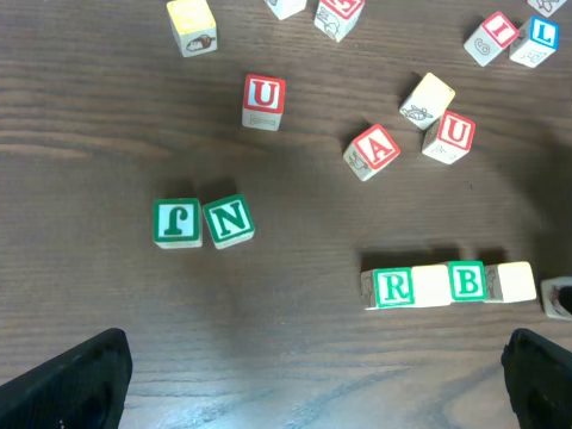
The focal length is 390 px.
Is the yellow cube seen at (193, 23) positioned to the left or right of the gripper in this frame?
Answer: Left, I think.
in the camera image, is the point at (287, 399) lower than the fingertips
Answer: Yes.
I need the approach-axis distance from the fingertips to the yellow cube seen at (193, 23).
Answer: Approximately 25.9 cm.
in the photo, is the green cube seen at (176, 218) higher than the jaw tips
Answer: Yes.
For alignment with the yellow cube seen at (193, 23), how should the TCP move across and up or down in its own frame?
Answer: You'd move 9.2 cm left and 7.4 cm up.
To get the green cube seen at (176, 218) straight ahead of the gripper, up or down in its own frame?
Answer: It's down.
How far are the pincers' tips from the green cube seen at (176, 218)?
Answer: I estimate 19.2 cm.
